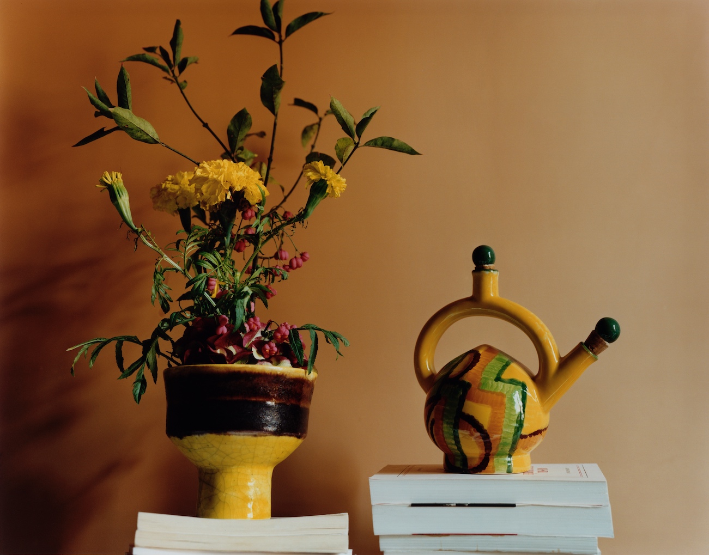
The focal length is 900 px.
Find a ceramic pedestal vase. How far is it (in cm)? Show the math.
Position in the image: (236, 430)
Endpoints: (228, 517), (243, 364)
Apparent size = sqrt((243 - 228)^2 + (517 - 364)^2) = 154 px
True size: about 14.6 cm
Depth = focal length * true size / apparent size = 900 * 14.6 / 154 = 85.3 cm
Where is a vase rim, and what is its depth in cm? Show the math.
Position in the image: (242, 369)
Endpoints: (166, 368), (316, 372)
Apparent size = sqrt((316 - 166)^2 + (372 - 368)^2) = 150 px
True size: about 14.2 cm
Depth = focal length * true size / apparent size = 900 * 14.2 / 150 = 85.2 cm
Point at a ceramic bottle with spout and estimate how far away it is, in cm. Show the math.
Position in the image: (495, 381)
Endpoints: (465, 470), (522, 307)
Apparent size = sqrt((522 - 465)^2 + (470 - 307)^2) = 173 px
True size: about 16.6 cm
Depth = focal length * true size / apparent size = 900 * 16.6 / 173 = 86.4 cm
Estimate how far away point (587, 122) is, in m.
1.055
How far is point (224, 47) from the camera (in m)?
1.118
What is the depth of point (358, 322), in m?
1.051
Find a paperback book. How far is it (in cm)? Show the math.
Position in the image: (490, 486)
Endpoints: (369, 486), (605, 486)
Apparent size = 605 - 369 = 236 px
True size: about 21.6 cm
Depth = focal length * true size / apparent size = 900 * 21.6 / 236 = 82.4 cm
